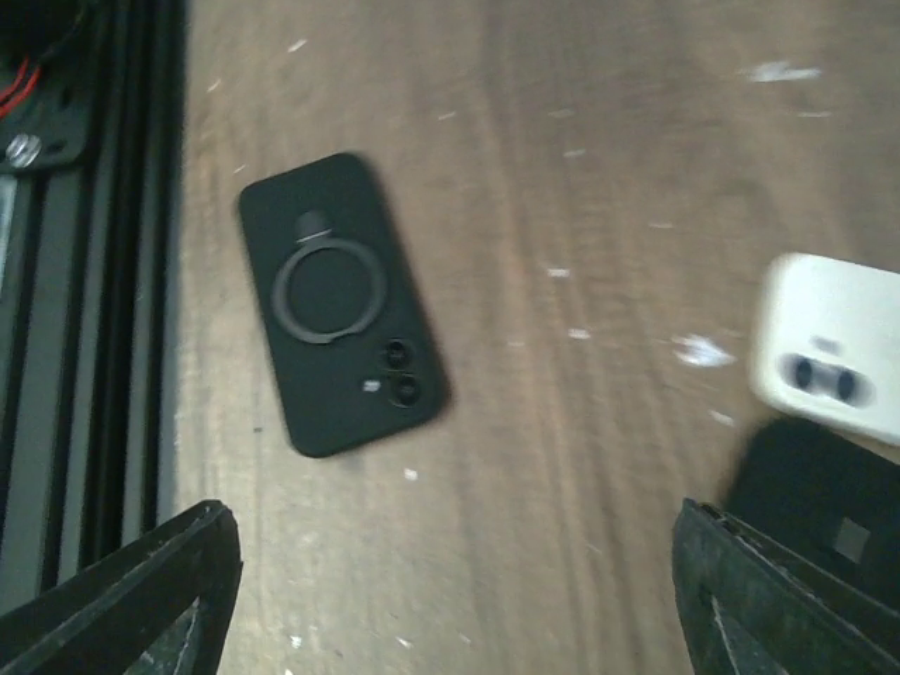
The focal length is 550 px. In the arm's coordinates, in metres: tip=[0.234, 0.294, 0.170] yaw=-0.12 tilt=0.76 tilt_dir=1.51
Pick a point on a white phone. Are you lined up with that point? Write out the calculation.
White phone: pixel (826, 350)
Where the gripper would land if it went straight down: (473, 527)
Gap right in the picture: about 0.154 m
Gap up in the picture: about 0.073 m
Picture right, in the arm's axes = (cos(yaw), sin(yaw)) = (cos(-0.12), sin(-0.12)) = (0.993, -0.120)
Picture up, in the arm's axes = (-sin(yaw), cos(yaw)) = (0.120, 0.993)
Move = gap right * picture right + gap up * picture up = 0.154 * (0.993, -0.120) + 0.073 * (0.120, 0.993) = (0.162, 0.054) m
New position = tip + move = (0.234, 0.294) + (0.162, 0.054) = (0.396, 0.348) m
Length of the move = sqrt(0.162^2 + 0.054^2) = 0.171 m
Lined up (within 0.02 m)? 0.171 >= 0.02, so no
